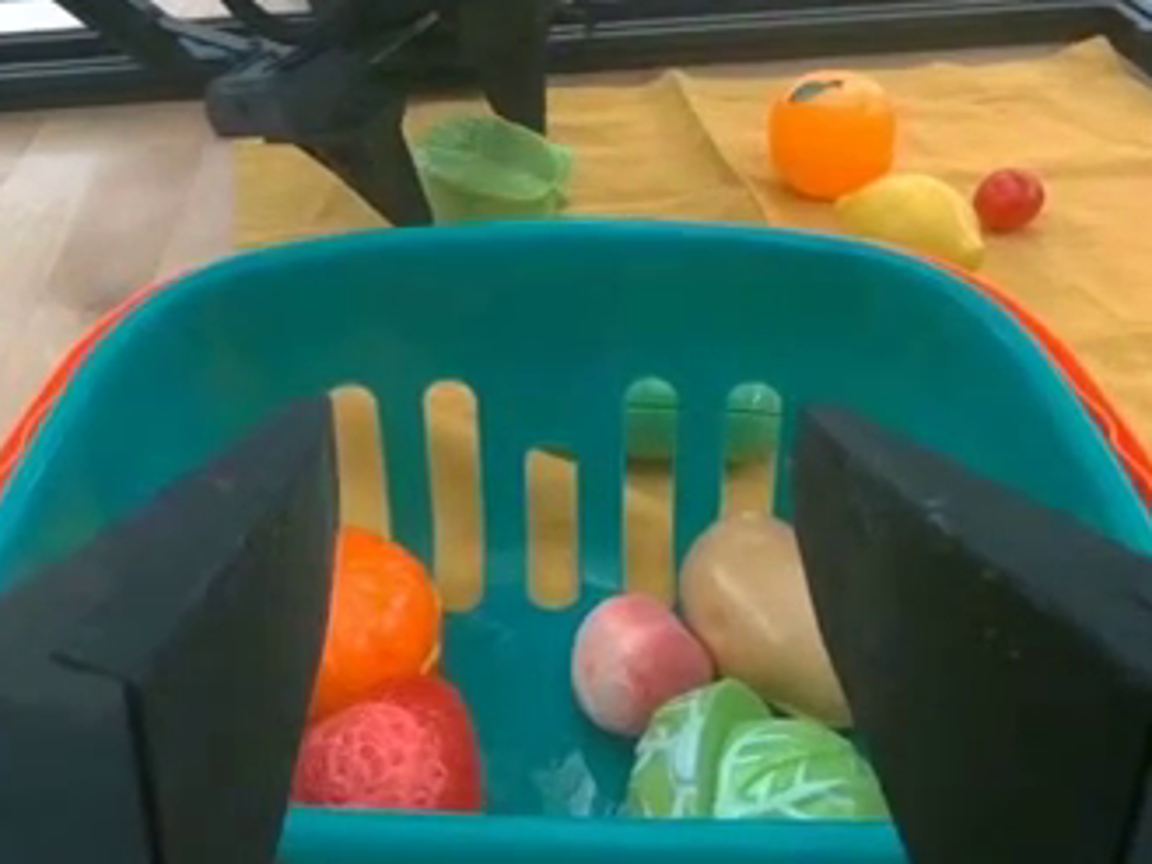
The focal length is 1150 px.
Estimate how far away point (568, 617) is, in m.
0.30
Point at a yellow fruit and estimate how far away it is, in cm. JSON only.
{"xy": [905, 211], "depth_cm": 41.8}
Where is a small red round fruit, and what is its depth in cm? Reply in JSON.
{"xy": [1006, 197], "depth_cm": 45.3}
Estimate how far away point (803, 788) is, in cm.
21.7
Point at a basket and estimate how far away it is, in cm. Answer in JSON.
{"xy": [547, 313], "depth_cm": 29.0}
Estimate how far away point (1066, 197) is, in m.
0.47
